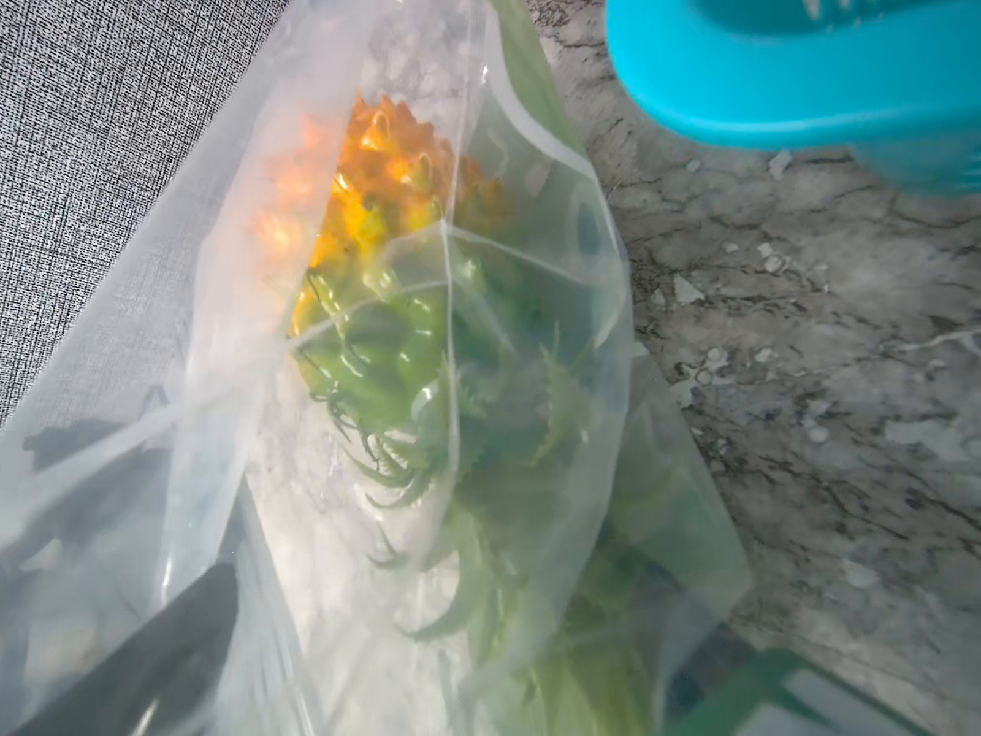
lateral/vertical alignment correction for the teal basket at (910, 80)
Right by 52mm, then up by 93mm.

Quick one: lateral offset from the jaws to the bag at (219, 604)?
Left by 48mm.

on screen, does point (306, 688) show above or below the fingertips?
Below.

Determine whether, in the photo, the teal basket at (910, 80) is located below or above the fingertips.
Above.

